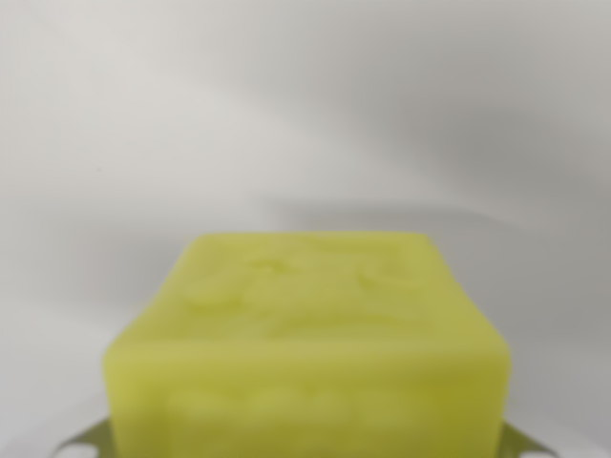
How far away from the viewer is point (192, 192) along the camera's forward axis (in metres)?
0.150

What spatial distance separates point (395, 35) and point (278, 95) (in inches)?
1.47

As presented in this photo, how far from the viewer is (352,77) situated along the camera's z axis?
141mm

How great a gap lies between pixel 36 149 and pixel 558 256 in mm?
165

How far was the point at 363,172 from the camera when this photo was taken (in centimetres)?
14.9

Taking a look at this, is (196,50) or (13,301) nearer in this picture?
(196,50)

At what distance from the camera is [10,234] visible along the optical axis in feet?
0.503

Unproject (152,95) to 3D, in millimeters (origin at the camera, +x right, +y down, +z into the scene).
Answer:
(-47, -39, 142)

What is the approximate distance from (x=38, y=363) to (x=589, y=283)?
18.7 cm

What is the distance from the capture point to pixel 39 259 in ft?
0.512

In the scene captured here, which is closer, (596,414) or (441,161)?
(441,161)

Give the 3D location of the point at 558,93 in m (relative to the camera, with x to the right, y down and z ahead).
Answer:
(0.072, -0.040, 0.142)

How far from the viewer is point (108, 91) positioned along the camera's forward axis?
14.1 centimetres

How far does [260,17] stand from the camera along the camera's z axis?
136 millimetres

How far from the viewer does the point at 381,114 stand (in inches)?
5.65

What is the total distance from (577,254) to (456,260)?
0.038m

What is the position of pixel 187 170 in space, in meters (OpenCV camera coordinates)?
(-0.038, -0.019, 0.148)

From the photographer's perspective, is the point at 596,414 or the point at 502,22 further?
the point at 596,414

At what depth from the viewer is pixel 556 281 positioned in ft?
0.523

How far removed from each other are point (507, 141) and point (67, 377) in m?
0.165

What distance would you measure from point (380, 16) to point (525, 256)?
0.087 m
